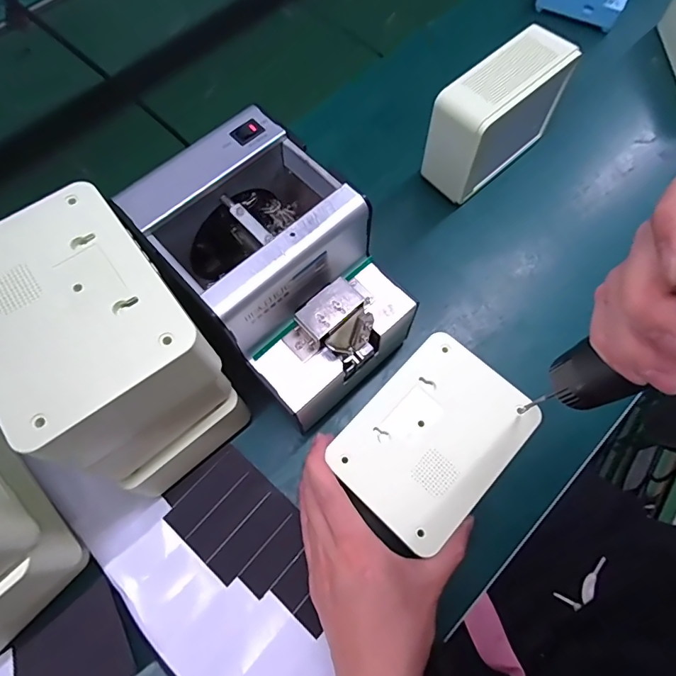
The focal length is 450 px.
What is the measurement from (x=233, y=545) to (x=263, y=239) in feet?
0.78

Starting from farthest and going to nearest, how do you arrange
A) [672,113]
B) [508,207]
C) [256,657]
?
[672,113] → [508,207] → [256,657]

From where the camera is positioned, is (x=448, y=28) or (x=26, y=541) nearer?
(x=26, y=541)

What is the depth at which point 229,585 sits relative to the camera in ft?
1.13

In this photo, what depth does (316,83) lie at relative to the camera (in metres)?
0.56

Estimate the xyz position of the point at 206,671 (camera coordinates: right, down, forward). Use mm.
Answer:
(-93, 236, 321)

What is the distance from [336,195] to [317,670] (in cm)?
33.0

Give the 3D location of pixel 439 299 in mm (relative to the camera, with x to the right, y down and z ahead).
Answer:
(97, -37, 431)

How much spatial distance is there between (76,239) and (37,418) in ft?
0.34

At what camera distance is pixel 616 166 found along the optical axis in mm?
492

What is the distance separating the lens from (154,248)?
289 millimetres

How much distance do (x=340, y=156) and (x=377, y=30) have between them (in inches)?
8.54

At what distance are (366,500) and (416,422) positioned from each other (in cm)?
6.6

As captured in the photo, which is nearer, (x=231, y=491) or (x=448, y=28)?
(x=231, y=491)

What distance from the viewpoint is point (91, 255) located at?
260 mm

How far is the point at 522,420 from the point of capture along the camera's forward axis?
1.097 ft

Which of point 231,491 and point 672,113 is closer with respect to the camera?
point 231,491

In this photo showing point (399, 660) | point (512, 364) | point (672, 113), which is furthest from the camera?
point (672, 113)

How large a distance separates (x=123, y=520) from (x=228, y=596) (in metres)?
0.10

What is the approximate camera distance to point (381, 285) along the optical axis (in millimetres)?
346

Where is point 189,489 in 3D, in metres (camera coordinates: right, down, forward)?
(-0.122, 0.124, 0.372)

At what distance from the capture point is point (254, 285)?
27.7 cm

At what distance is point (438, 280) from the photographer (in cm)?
44.1
